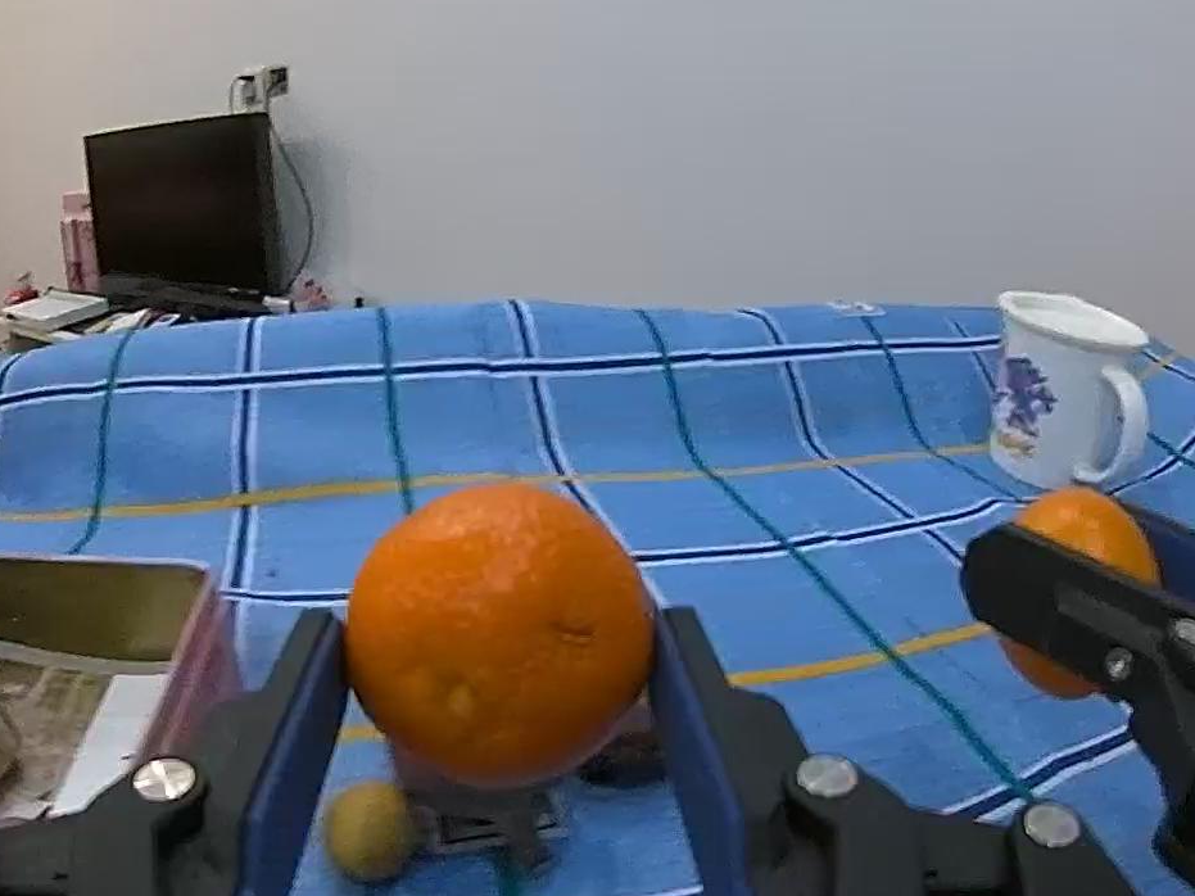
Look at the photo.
[request] Would 'it's to the left of the white mug' be a correct hint for locating the large orange seen at [501, 632] in this photo?
1: no 2: yes
[reply] 2
[request] With x growing to the right, is centre_x minus the white mug's x less than zero?
1: yes 2: no
[reply] 1
[request] If the picture loses rows of pixels from its top, does the large orange seen at [501, 632] outlast the white mug?
1: yes 2: no
[reply] 1
[request] If paint floods the photo upward from the bottom, does the white mug stay clear of it longer than the large orange seen at [501, 632]?
1: yes 2: no
[reply] 1
[request] If the gripper traveled in a straight line from the camera to each object, which trip would be longer, the large orange seen at [501, 632] or the white mug?
1: the white mug 2: the large orange
[reply] 1
